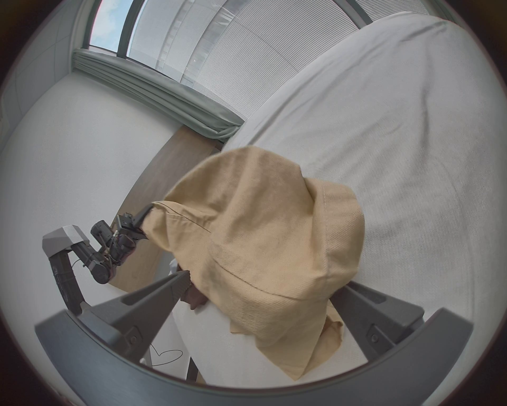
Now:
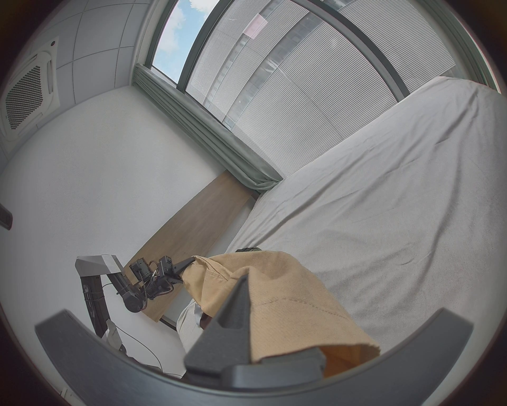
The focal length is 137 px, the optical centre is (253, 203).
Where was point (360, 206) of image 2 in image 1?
[320, 103]
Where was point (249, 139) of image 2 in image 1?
[202, 86]
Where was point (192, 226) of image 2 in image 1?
[156, 190]
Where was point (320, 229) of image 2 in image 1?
[279, 141]
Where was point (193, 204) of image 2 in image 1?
[152, 167]
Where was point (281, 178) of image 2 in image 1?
[243, 121]
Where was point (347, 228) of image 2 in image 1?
[308, 126]
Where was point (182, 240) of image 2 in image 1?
hidden
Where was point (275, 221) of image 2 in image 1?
hidden
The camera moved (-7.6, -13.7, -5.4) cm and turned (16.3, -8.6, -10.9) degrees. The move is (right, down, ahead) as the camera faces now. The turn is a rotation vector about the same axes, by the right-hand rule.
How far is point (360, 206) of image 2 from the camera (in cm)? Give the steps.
Same point in image 1: (320, 103)
Lens distortion: too large to triangulate
Depth by eye ≈ 35.5 cm
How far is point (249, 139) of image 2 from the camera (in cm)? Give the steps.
Same point in image 1: (202, 86)
Lens distortion: too large to triangulate
Depth by eye ≈ 134.2 cm
